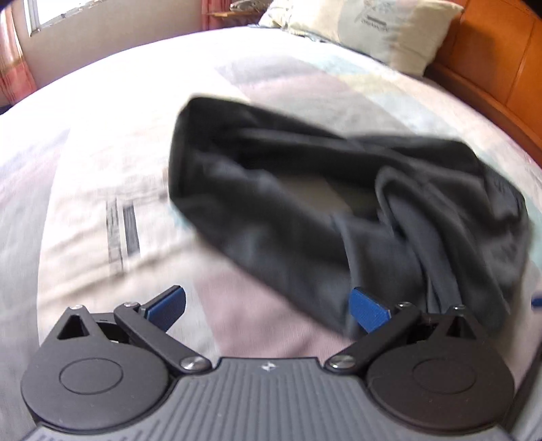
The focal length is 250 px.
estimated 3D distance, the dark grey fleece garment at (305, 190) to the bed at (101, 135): 36.1 cm.
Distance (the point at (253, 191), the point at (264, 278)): 7.7 cm.
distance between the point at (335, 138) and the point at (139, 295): 27.4 cm.
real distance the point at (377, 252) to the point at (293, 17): 116.5 cm.
